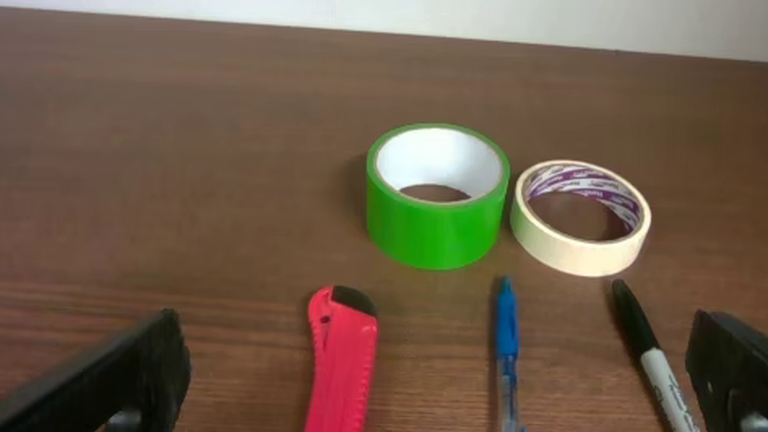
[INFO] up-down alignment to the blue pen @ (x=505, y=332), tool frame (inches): down 5.4
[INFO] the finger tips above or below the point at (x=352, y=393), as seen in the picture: above
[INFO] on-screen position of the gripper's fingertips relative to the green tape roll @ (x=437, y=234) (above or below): below
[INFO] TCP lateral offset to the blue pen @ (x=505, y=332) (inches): right 1.3
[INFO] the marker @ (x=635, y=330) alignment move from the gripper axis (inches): right 4.2, then down 5.7
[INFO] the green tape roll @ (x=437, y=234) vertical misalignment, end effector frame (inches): down 4.1
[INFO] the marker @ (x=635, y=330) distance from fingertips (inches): 9.2
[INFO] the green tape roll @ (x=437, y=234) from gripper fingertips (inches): 8.3
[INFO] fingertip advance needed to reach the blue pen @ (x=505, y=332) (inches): 5.5
